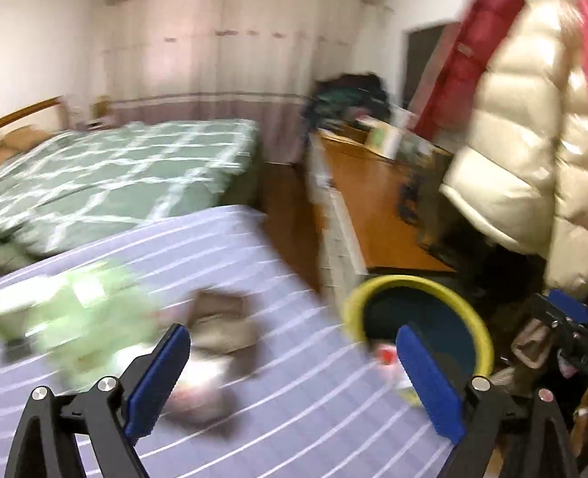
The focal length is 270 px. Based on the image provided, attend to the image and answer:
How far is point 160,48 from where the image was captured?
211.8 centimetres

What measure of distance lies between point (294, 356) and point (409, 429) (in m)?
0.130

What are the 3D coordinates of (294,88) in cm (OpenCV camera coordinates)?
(0.5, -156.3, 248.8)

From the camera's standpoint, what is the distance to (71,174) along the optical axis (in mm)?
1017

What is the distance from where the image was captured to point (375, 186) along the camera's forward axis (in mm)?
1120

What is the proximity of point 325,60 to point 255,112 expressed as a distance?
3.083 feet

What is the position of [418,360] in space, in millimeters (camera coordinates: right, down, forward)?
(47, 45, 86)

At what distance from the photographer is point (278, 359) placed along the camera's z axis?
234 mm

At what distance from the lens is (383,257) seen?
0.696 m

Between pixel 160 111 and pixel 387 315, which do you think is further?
pixel 160 111

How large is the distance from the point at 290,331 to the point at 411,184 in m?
0.918

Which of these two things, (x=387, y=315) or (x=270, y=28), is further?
(x=270, y=28)

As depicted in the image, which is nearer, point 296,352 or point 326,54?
point 296,352

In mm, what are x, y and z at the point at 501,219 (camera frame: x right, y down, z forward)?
(354, -39, 362)

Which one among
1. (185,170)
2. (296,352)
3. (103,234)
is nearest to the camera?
(296,352)

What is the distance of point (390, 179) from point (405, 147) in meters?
0.452

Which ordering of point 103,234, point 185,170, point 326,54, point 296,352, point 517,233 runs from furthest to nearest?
point 326,54 → point 185,170 → point 103,234 → point 517,233 → point 296,352

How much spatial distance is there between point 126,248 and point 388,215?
0.813 meters

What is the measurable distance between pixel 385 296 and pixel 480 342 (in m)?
0.180

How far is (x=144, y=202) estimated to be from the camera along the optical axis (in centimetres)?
77.1

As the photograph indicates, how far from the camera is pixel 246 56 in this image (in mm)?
2280

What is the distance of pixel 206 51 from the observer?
221.5cm

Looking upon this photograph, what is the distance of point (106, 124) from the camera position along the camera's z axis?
238.8cm
